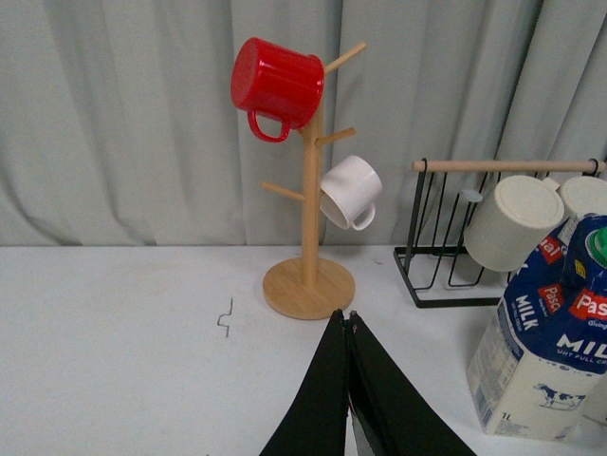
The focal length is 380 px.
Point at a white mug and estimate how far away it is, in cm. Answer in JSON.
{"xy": [351, 185], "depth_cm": 44.8}
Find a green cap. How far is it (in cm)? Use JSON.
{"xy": [597, 244], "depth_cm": 24.9}
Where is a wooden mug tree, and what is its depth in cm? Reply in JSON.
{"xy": [306, 287], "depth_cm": 50.5}
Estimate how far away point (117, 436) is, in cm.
33.8
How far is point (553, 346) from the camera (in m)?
0.27
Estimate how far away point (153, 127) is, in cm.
47.7
